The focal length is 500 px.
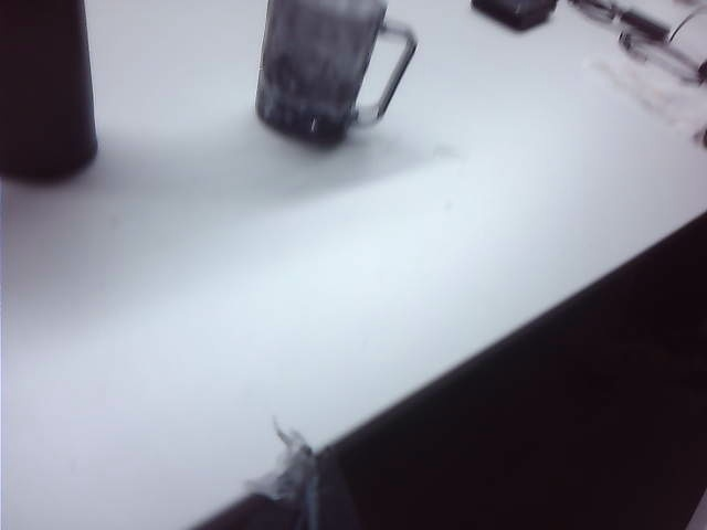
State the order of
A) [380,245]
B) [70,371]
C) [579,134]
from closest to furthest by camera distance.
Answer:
[70,371] → [380,245] → [579,134]

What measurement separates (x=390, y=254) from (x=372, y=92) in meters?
0.216

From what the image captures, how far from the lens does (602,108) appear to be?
0.612m

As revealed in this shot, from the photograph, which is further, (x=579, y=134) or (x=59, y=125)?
(x=579, y=134)

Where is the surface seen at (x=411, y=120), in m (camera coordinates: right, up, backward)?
(0.043, 0.130, -0.448)

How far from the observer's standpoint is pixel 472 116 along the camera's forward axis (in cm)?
49.3

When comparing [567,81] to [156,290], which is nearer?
[156,290]

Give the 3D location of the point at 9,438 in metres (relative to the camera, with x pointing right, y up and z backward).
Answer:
(-0.128, -0.063, -0.182)

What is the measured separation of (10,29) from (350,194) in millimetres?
202

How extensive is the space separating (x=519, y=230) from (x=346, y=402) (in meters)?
0.211

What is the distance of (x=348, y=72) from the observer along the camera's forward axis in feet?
1.085

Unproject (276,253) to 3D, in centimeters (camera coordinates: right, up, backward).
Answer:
(-4.9, 0.7, -28.7)

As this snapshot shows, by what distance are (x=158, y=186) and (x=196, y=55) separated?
178mm

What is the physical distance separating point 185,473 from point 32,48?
7.67 inches

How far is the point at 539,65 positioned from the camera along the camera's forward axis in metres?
0.657

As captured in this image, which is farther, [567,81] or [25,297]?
[567,81]

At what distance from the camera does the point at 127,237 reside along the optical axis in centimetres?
26.3

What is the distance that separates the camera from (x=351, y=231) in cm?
31.9

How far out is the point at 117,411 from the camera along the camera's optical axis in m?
0.201

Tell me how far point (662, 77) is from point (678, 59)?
0.591 ft

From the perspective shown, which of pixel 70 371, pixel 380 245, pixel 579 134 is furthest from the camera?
pixel 579 134

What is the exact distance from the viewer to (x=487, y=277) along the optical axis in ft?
1.070

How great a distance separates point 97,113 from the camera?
33.0 centimetres
